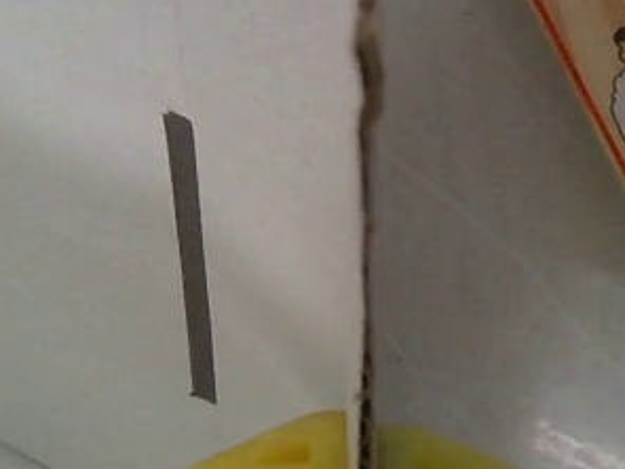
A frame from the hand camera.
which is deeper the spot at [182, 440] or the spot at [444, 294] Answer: The spot at [182, 440].
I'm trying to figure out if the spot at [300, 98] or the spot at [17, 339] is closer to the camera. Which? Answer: The spot at [300, 98] is in front.
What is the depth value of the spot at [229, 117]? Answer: Estimated at 12.8 centimeters.
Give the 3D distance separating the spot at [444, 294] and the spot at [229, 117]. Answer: approx 4.3 centimeters
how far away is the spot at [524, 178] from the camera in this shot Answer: 11.5 centimeters, roughly.
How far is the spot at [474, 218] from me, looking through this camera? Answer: 12.0 centimeters or so.
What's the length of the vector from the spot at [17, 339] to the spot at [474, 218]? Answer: About 9.7 centimeters.
